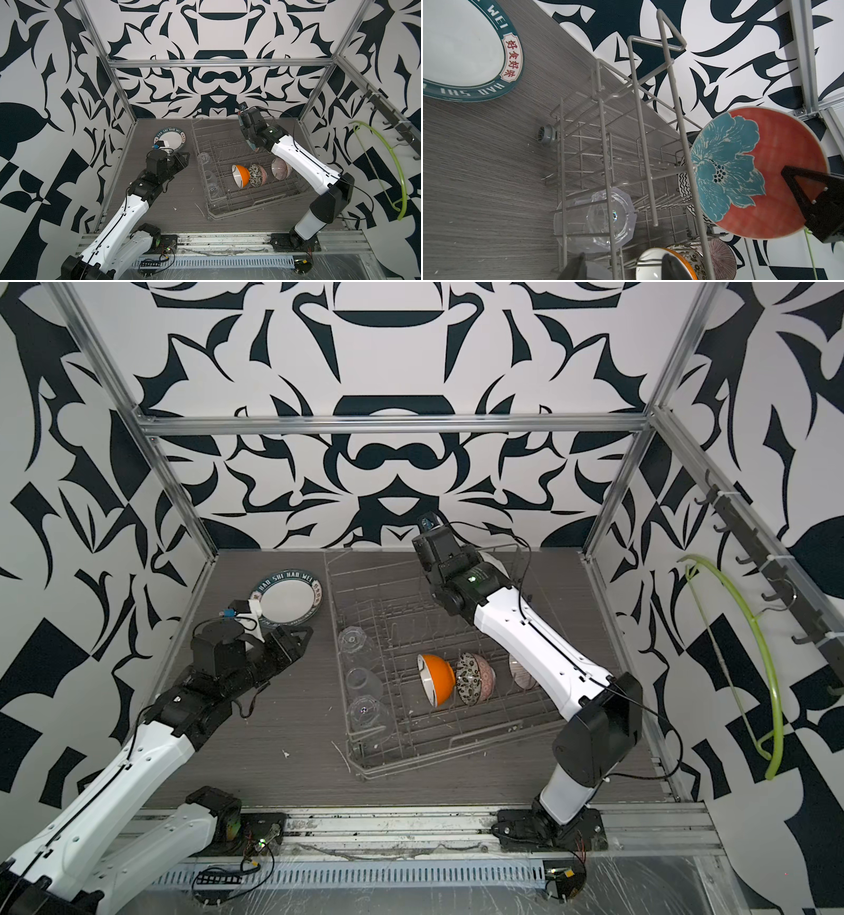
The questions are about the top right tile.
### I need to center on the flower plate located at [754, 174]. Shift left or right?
right

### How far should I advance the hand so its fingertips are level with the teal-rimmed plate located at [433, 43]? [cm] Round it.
approx. 22 centimeters

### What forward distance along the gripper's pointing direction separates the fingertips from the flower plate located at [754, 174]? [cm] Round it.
approx. 23 centimeters

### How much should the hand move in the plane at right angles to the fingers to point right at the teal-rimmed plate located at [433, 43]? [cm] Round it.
24 centimeters to the left / 11 centimeters up

